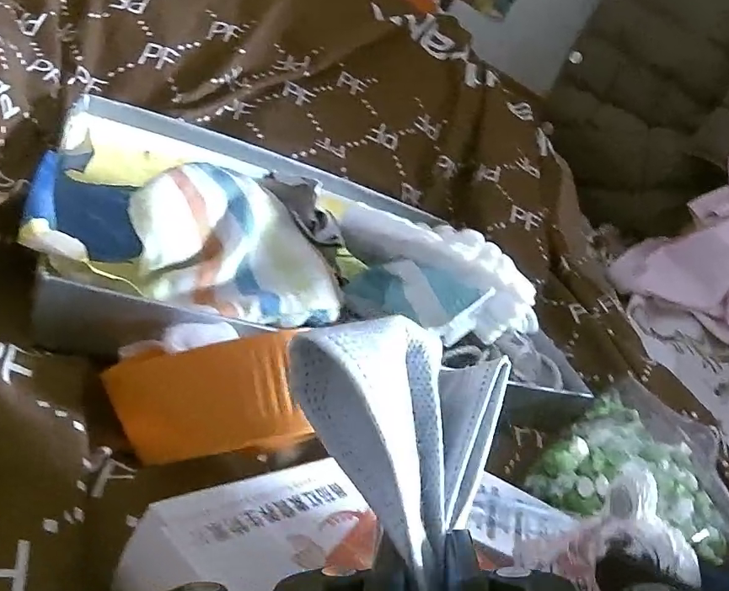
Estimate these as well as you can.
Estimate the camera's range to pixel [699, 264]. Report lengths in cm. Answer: It's roughly 63.5 cm from the lens.
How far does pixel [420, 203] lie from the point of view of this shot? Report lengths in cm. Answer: About 63.2 cm.
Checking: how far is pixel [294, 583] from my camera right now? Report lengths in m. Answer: Approximately 0.092 m.
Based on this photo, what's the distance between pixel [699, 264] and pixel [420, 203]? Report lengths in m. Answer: Approximately 0.317 m.
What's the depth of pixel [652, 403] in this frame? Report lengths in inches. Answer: Roughly 14.8 in from the viewpoint.
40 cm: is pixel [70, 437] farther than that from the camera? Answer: no
